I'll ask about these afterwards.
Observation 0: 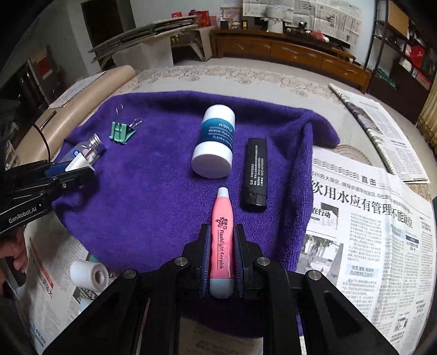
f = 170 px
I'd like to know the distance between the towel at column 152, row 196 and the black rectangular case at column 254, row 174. 9.8 centimetres
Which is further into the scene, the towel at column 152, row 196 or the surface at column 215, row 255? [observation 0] The towel at column 152, row 196
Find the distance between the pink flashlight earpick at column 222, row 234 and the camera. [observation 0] 12.0 centimetres
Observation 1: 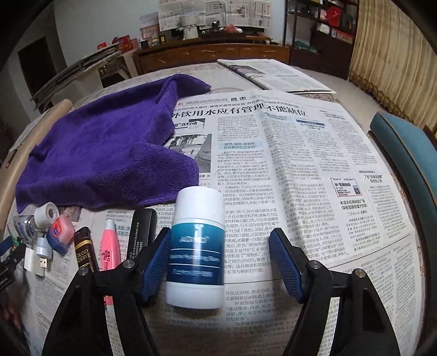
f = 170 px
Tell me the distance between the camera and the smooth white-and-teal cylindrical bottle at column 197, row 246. 9.1 centimetres
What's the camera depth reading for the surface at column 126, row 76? 145.6 centimetres
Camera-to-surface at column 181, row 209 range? 10.6 centimetres
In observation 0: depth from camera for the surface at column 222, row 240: 11.7 centimetres
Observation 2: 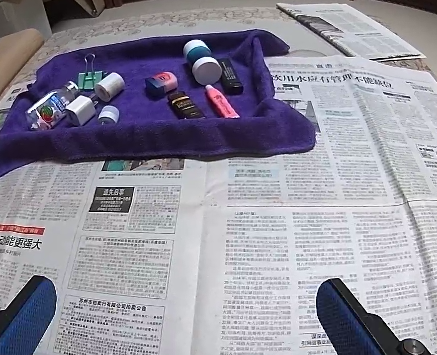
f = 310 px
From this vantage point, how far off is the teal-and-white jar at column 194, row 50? 38.9 centimetres
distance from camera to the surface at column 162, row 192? 28.7 centimetres
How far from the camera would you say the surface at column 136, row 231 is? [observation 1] 11.8 centimetres
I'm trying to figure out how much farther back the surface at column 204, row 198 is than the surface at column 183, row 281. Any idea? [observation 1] 2.9 centimetres
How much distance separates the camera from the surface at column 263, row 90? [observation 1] 25.0 centimetres
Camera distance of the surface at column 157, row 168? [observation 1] 13.3 centimetres
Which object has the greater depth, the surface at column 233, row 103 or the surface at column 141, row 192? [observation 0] The surface at column 233, row 103
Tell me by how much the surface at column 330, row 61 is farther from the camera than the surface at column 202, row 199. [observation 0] 95.3 centimetres
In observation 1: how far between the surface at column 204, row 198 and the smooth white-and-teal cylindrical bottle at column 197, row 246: 3.2 centimetres
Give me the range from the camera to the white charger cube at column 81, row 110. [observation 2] 34.1 centimetres
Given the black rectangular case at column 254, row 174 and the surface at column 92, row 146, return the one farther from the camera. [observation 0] The surface at column 92, row 146
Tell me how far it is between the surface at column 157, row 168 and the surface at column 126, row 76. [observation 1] 215.5 centimetres
